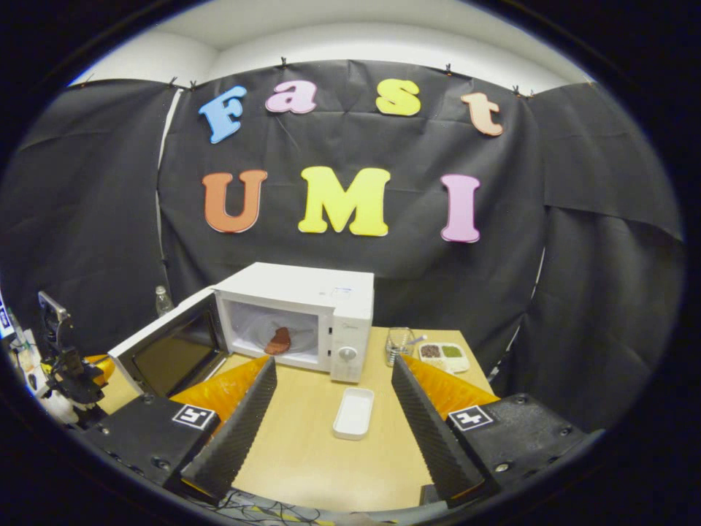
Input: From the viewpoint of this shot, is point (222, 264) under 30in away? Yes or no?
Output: No.
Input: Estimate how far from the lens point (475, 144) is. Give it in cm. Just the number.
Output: 74.9
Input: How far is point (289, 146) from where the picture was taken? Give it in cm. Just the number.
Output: 83.5
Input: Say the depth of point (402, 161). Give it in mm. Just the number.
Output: 826
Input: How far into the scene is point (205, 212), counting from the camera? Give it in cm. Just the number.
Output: 89.0
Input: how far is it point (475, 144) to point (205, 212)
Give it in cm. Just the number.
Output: 123.4
